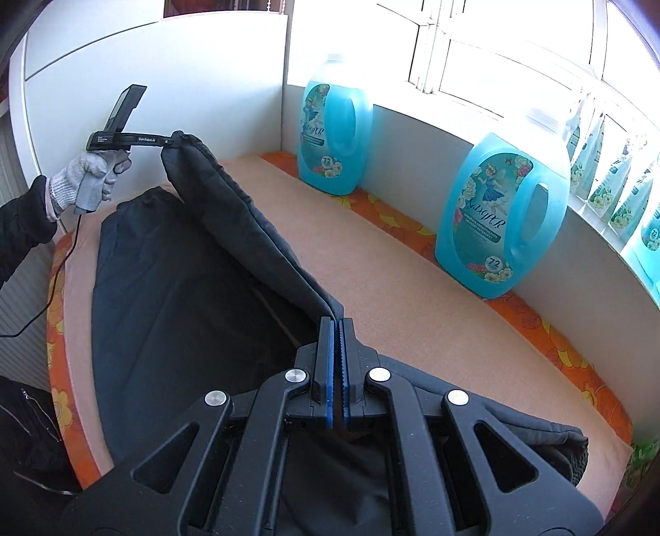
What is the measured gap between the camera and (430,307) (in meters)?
0.316

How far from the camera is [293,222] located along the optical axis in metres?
0.412

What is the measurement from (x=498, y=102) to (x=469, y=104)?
143mm

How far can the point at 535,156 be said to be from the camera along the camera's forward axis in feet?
0.661

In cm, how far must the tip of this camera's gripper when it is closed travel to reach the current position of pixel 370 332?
16.5

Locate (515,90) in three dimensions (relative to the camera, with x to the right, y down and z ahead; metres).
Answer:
(0.747, -0.690, 0.647)

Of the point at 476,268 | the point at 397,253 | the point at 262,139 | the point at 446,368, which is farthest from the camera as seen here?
the point at 262,139

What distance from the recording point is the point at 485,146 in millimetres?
253

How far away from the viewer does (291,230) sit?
1.298ft

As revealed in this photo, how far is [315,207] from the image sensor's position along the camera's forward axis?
0.451m

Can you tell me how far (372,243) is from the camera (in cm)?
39.5

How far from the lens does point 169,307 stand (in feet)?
0.842

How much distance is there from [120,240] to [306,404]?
1.390 ft

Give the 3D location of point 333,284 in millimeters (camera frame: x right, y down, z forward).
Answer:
(3, 32, 327)

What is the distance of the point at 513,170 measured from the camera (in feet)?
0.751

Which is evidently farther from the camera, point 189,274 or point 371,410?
point 189,274

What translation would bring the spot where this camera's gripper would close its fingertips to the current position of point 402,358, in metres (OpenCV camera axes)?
(0.078, 0.074, 0.131)

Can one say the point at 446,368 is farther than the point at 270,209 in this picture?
No

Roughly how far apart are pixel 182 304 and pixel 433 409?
29.2cm

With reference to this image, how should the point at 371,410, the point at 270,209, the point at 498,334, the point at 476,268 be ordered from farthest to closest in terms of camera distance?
the point at 270,209
the point at 476,268
the point at 498,334
the point at 371,410

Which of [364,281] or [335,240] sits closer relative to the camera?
[364,281]

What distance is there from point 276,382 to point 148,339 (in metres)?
0.248

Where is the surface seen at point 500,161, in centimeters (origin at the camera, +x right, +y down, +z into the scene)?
(20.2, -11.8, 24.0)

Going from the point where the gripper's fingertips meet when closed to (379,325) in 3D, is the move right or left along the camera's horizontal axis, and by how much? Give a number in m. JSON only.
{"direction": "right", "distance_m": 0.055}

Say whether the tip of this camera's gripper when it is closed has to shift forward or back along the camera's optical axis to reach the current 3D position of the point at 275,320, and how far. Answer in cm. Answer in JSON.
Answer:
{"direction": "forward", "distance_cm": 13.7}

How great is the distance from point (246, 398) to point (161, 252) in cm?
33.8

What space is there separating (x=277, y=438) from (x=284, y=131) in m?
0.686
